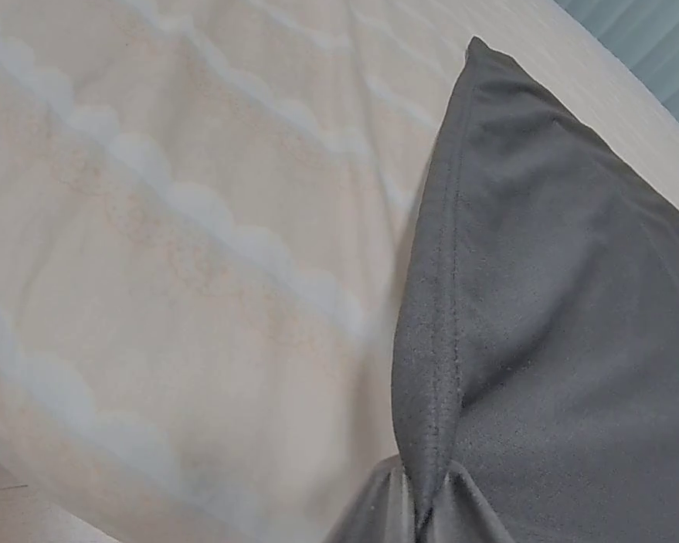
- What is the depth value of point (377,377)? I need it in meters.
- It's 0.140m away.
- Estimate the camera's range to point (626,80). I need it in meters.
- Maybe 0.811m.
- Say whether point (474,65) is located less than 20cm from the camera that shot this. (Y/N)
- N
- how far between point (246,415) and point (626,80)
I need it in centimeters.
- I'd say 116.1cm.
